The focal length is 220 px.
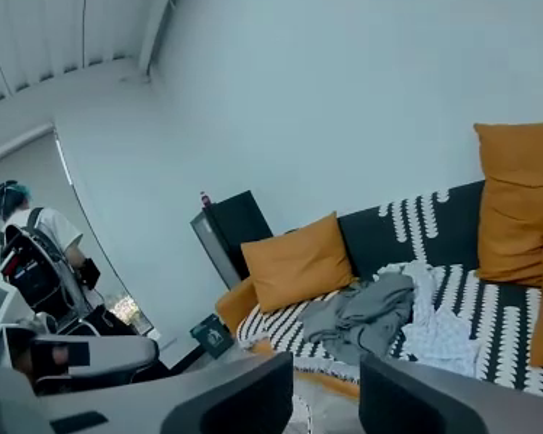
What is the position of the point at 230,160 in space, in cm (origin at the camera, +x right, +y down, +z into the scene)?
(-31.3, -42.3, 170.0)

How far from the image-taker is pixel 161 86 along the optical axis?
2107 mm

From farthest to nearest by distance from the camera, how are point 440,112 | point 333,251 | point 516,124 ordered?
1. point 333,251
2. point 440,112
3. point 516,124

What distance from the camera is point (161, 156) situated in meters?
2.00

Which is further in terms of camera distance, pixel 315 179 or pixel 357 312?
pixel 315 179

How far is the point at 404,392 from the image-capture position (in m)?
0.06

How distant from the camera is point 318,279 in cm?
96.4

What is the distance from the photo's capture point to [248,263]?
3.768 ft

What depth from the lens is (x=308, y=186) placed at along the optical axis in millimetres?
1203

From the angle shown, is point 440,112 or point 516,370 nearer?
point 516,370

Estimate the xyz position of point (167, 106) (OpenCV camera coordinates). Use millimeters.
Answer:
(-1042, -1086, 2116)

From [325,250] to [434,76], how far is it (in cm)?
82.7

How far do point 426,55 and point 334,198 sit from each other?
72.9 cm

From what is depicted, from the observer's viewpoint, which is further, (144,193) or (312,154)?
(144,193)

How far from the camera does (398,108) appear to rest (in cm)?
70.3

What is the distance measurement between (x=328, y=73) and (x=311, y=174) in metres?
0.49

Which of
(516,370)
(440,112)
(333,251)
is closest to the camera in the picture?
(516,370)

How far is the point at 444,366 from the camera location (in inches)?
12.51

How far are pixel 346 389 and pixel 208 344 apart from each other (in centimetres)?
143.1

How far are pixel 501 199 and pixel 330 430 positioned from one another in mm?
1057

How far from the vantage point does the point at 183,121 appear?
2037 mm

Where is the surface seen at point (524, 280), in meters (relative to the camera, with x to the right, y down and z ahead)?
(0.703, 0.155, 0.351)

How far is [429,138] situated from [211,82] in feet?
4.82
